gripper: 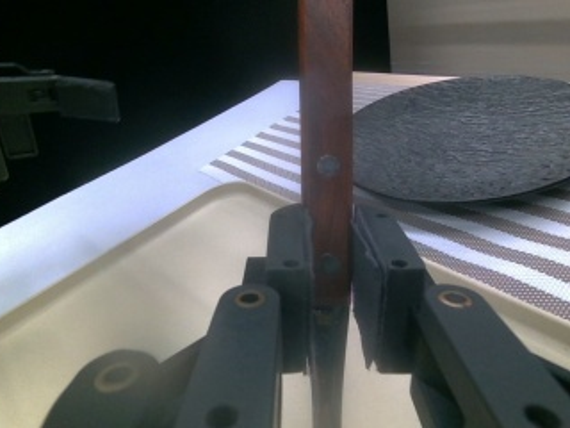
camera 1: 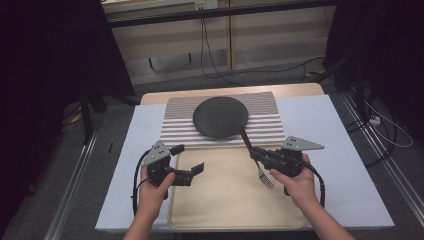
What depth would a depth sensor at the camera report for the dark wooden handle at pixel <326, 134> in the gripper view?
about 3.5 inches
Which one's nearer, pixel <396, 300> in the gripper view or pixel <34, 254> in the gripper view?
pixel <396, 300> in the gripper view
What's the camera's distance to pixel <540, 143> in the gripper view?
about 10.9 inches
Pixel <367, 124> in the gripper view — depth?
about 14.4 inches
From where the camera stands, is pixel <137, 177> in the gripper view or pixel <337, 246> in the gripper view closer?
pixel <337, 246> in the gripper view
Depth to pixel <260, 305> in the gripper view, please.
about 2.5 inches
